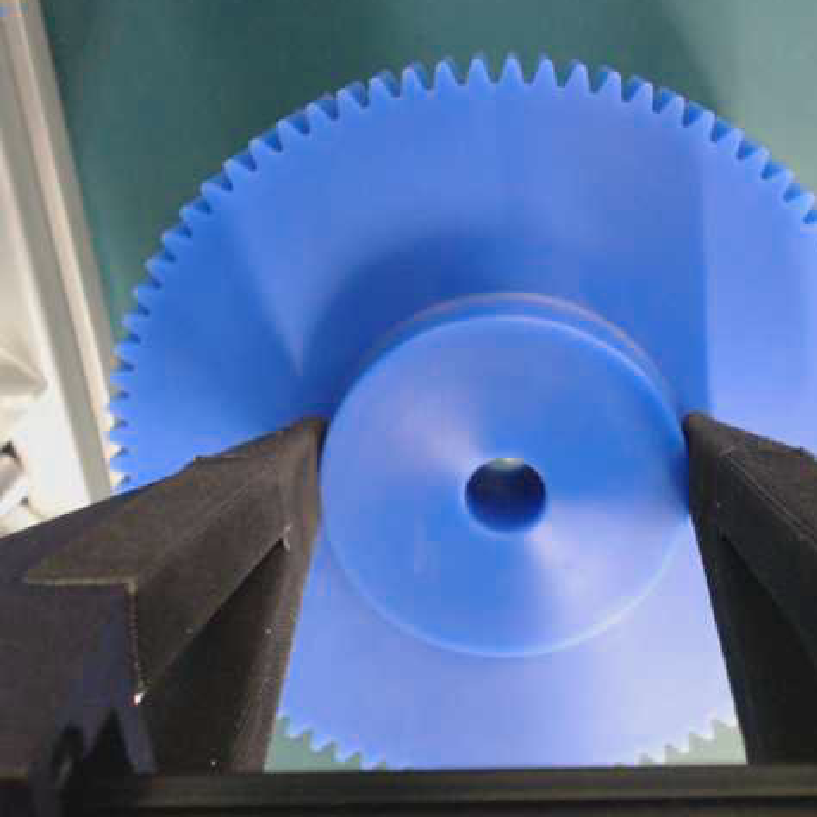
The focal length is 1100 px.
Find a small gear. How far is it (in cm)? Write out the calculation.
Location: (500, 490)
Opposite edges: (313, 104), (724, 721)
Span in pixels = √((724 - 313)² + (721 - 104)²) = 741 px
Actual span ≈ 11.9 cm
Depth = focal length × actual span / span in pixels = 1100 × 11.9 / 741 = 17.7 cm
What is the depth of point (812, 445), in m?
0.18
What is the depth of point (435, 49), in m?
0.21
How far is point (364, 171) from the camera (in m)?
0.16
